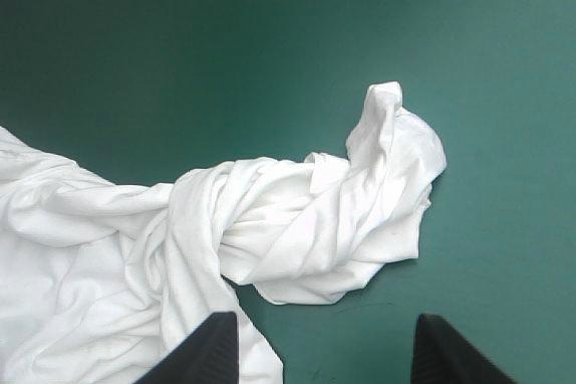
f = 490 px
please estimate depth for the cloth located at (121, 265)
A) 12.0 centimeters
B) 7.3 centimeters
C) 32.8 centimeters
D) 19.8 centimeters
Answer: C
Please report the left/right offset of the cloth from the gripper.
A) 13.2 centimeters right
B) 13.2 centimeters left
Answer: B
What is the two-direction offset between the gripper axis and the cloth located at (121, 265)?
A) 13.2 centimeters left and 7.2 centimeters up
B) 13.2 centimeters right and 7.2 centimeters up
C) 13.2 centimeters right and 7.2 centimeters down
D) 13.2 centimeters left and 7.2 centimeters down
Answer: D
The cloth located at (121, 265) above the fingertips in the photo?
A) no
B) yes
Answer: B
